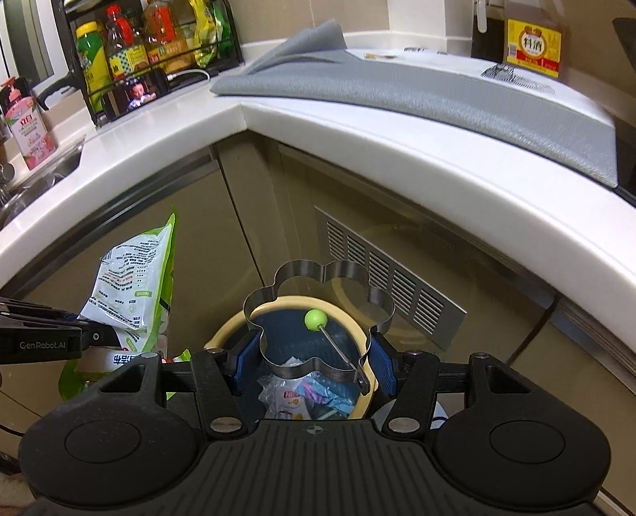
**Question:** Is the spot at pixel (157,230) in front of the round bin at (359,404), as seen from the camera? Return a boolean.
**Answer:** true

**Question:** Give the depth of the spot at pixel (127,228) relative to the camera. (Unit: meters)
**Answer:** approximately 0.341 m

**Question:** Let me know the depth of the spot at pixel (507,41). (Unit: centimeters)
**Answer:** approximately 39.5 cm

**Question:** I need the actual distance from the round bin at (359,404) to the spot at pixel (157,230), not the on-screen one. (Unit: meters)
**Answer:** approximately 0.343 m

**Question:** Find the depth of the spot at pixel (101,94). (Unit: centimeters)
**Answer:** approximately 48.8 cm

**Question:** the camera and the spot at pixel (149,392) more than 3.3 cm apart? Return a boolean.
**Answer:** true

